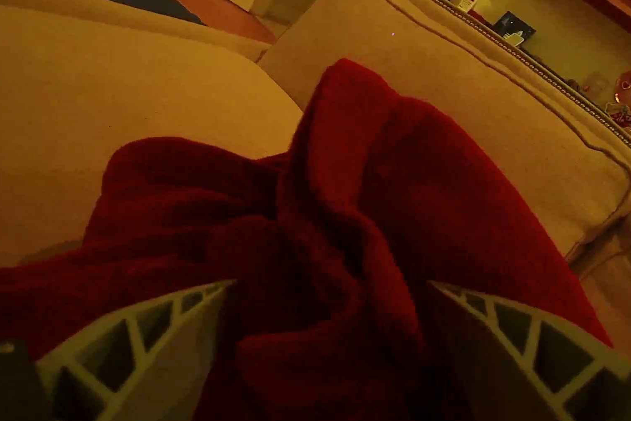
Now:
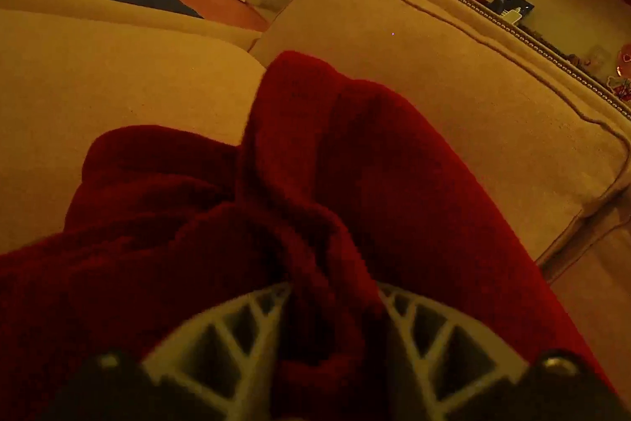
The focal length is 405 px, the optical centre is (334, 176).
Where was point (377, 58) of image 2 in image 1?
[386, 76]
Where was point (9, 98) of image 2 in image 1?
[21, 98]
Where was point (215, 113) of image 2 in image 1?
[228, 125]
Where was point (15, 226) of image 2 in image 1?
[26, 231]
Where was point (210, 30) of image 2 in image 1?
[219, 40]
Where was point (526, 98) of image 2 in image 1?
[532, 124]
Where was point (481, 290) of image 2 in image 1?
hidden
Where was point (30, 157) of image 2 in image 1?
[42, 161]
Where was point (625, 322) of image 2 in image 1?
[623, 349]
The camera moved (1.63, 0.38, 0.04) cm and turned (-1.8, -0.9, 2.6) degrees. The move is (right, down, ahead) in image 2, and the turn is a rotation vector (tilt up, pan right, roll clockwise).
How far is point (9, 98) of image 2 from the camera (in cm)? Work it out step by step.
Same point in image 1: (21, 98)
Lens distortion: too large to triangulate
Estimated depth ≈ 30.1 cm
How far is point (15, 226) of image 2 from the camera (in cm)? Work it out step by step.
Same point in image 1: (26, 231)
Lens distortion: too large to triangulate
Estimated depth ≈ 22.6 cm
